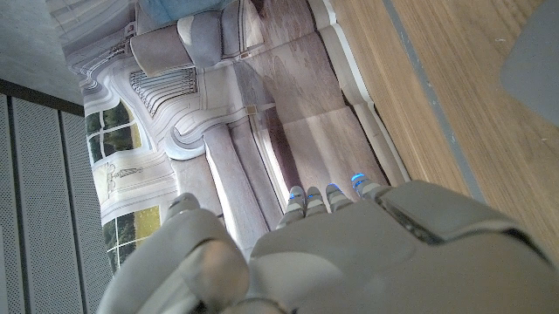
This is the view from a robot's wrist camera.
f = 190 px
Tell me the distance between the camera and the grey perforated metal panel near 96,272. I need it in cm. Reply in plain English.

Close to 105.5 centimetres.

